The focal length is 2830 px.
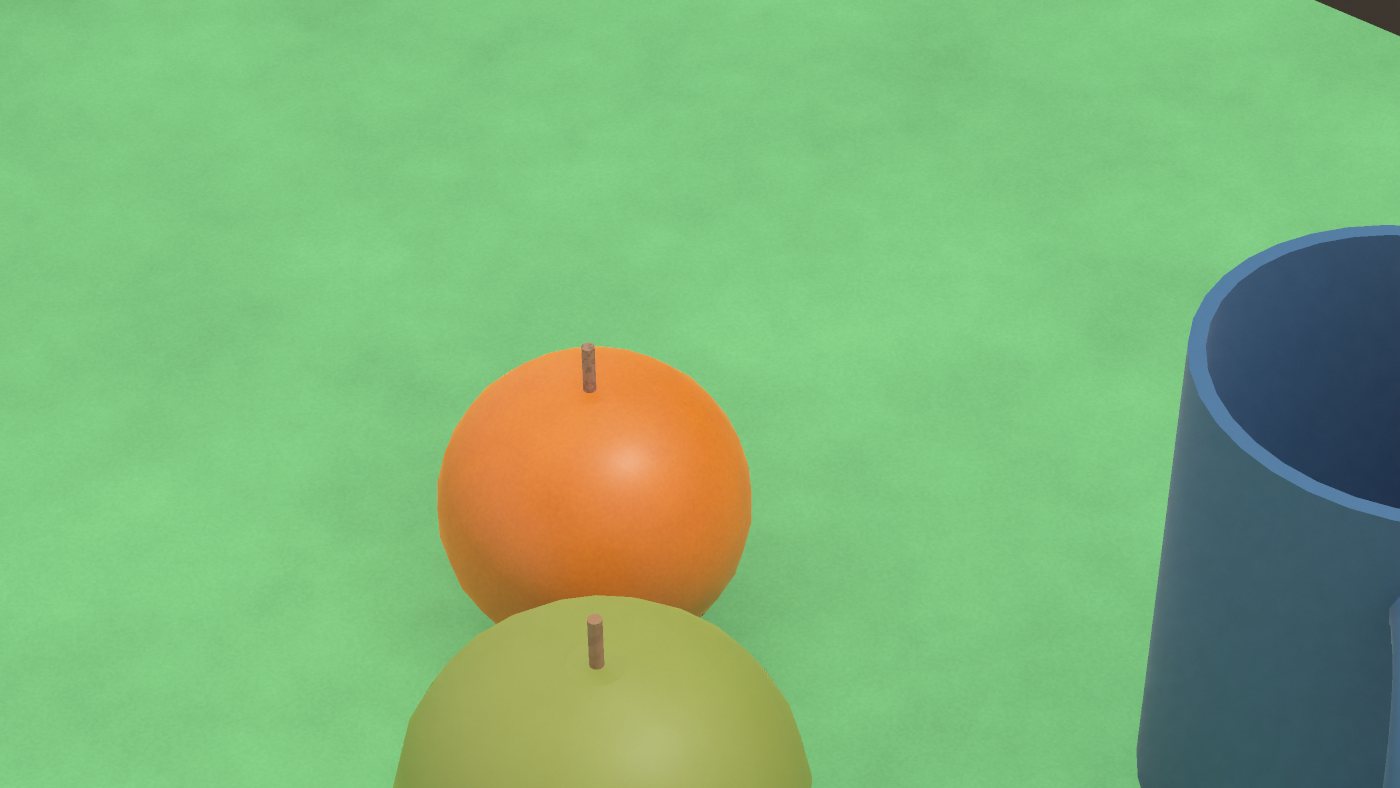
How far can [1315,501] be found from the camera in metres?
0.446

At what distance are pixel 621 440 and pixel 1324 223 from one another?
0.221 m

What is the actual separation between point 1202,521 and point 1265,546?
16 mm

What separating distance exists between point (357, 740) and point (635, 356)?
9.1 centimetres

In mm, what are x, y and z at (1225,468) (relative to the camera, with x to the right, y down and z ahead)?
(85, 12, 460)

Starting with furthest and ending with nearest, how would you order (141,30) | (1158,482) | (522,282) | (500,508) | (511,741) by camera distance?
(141,30), (522,282), (1158,482), (500,508), (511,741)

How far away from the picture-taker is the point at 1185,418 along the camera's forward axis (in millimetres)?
475

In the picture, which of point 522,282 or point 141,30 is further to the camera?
point 141,30

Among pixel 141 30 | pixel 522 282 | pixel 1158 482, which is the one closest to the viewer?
pixel 1158 482

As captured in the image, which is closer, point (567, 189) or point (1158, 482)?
point (1158, 482)

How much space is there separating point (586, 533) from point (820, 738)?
0.062m

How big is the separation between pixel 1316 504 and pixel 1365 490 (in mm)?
94

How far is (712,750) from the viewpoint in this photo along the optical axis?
1.499 ft

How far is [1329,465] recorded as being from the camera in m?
0.532

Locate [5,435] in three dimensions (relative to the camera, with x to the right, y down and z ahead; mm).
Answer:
(-150, 9, 612)

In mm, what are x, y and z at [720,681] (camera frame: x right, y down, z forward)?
(3, 47, 467)

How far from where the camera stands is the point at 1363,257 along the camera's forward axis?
19.72 inches

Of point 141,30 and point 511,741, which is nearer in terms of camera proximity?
point 511,741

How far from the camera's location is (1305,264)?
49.8 cm

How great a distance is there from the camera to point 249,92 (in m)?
0.715

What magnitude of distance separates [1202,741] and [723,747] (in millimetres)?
92

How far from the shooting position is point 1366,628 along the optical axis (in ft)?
1.494

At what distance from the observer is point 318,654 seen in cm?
55.9
